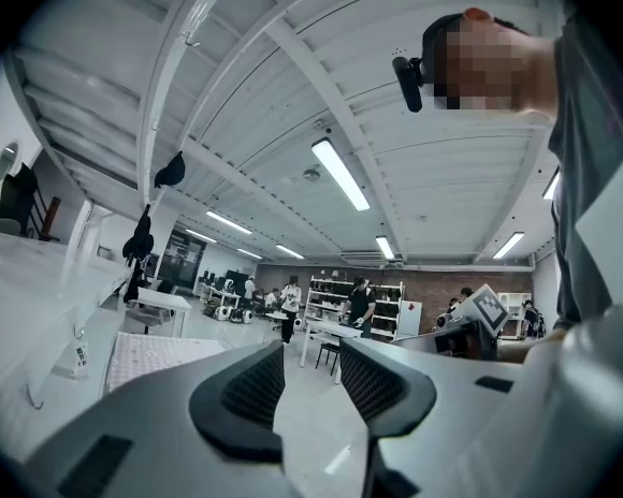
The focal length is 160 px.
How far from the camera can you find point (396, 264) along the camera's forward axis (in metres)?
4.198

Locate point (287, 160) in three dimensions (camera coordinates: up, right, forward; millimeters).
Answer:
(1216, -324, 2074)

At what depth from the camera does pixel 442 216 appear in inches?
93.18

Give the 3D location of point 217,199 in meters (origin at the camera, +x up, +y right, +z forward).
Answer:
(1.108, -2.035, 3.191)

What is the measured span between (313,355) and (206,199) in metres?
4.028

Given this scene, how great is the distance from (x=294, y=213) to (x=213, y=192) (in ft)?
5.803

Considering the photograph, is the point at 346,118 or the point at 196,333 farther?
the point at 196,333

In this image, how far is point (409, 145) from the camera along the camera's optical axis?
148.8 cm

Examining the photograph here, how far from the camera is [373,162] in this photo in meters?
1.702

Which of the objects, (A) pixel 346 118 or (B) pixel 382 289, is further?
(B) pixel 382 289

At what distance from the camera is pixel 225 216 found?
3894 mm

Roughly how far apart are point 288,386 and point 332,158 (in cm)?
262.2

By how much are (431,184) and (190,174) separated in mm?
3950

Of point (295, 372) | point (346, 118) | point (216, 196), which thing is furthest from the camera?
point (216, 196)

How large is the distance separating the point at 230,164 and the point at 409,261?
4.718m

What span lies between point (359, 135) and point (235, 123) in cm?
142.3

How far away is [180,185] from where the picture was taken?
2.780 meters

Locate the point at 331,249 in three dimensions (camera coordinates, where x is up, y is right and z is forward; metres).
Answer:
(-0.014, 0.537, 4.376)

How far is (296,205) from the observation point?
306.6 centimetres

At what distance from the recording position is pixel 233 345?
7.885 ft

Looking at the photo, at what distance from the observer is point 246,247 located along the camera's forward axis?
4.646 m

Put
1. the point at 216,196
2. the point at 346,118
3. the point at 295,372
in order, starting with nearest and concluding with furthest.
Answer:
the point at 346,118 → the point at 295,372 → the point at 216,196

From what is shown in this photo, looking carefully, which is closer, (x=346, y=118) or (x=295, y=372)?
(x=346, y=118)
